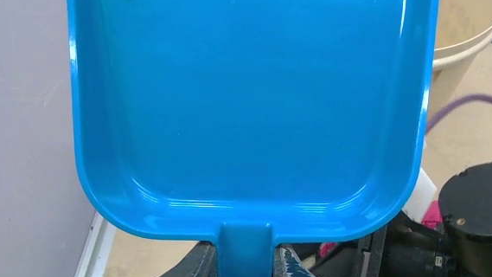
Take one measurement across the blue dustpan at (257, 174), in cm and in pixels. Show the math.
Real span ~ 11.5 cm
Edge pixels: (79, 174), (416, 174)
Apparent span = 416 - 79 = 337 px
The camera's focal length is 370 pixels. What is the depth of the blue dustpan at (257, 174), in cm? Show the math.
Distance = focal length * real span / apparent span = 370 * 11.5 / 337 = 12.6 cm
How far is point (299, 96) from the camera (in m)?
0.139
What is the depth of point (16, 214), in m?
0.397
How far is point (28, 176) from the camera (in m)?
0.415
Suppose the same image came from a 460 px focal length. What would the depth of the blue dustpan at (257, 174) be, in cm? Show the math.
Distance = focal length * real span / apparent span = 460 * 11.5 / 337 = 15.7 cm
